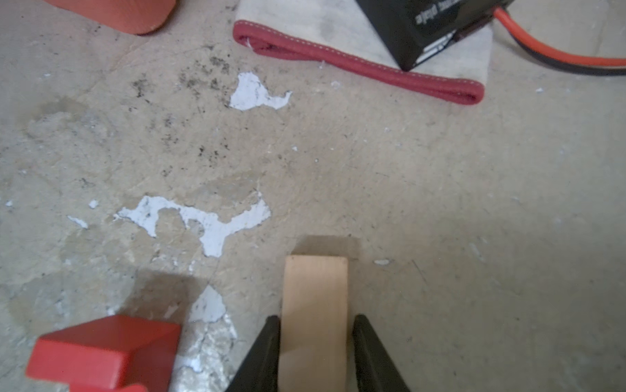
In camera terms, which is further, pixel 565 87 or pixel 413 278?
pixel 565 87

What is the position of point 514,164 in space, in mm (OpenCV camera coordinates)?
(101, -15, 115)

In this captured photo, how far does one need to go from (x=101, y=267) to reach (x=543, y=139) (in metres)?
0.221

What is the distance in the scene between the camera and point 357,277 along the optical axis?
104 mm

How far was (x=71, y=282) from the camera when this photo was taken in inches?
4.07

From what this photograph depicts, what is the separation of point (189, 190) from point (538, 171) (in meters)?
0.172

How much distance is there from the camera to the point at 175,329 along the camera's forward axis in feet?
0.312

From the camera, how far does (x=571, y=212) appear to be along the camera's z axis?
4.33 inches

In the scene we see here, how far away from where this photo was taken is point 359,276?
104 millimetres

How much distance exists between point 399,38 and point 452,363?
13.7 centimetres

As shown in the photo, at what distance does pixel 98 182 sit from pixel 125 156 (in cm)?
1.6

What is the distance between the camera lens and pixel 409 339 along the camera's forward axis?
0.098 meters

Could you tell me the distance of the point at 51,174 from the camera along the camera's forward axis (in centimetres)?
11.4

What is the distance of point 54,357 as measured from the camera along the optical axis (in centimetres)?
7.5

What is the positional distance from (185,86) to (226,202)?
6.4 centimetres

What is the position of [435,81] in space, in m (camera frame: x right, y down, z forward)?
(0.061, -0.053, 0.116)

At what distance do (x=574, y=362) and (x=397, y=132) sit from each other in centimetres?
12.0

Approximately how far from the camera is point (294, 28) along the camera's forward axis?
118mm

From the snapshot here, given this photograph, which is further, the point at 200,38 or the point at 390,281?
the point at 200,38

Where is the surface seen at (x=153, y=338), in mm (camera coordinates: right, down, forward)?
(-57, 48, 84)

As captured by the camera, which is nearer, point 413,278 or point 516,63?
point 413,278
